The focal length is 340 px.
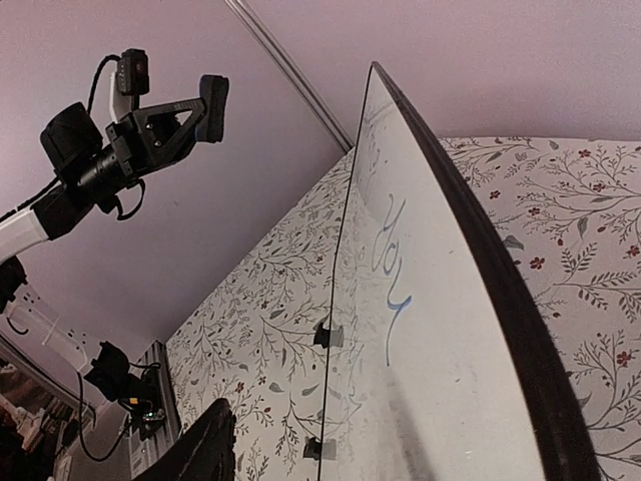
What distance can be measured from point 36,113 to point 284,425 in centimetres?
79.8

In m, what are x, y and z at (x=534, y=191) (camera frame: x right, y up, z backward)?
(0.272, 0.060, -0.378)

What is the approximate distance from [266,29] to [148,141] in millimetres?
613

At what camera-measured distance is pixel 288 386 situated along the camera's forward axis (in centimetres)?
40.8

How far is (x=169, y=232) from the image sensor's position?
0.752 meters

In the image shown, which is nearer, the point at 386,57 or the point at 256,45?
the point at 386,57

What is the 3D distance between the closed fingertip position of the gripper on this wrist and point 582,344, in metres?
0.257

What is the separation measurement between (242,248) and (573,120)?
2.484 feet

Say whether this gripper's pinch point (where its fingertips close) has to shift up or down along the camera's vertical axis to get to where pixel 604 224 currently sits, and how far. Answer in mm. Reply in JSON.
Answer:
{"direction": "up", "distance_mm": 67}

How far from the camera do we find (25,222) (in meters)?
0.341

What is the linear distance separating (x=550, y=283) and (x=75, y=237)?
0.865m

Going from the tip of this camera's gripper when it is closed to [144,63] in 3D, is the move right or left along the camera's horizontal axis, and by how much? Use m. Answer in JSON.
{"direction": "left", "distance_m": 0.201}

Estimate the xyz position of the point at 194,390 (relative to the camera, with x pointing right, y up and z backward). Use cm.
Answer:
(-22.0, -26.1, -52.3)

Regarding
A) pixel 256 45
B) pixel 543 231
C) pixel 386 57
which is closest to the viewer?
pixel 543 231

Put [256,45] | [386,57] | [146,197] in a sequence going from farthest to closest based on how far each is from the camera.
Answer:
[256,45]
[146,197]
[386,57]

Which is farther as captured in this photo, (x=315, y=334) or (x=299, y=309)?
(x=299, y=309)

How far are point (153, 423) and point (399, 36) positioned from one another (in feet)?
2.657

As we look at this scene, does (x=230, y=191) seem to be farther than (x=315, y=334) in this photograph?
Yes

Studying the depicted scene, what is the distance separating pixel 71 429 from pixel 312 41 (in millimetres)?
1259

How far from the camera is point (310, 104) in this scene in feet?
2.825

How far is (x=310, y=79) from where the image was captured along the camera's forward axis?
81.3 centimetres

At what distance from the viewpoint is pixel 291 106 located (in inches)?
33.21

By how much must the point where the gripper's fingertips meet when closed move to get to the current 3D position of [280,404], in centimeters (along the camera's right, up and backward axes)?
(-5.3, -15.5, -29.9)

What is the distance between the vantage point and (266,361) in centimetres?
47.1

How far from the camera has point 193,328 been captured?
2.290 feet

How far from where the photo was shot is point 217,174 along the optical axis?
2.577 feet

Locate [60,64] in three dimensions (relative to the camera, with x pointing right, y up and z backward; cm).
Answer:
(-59.2, 39.4, -54.5)
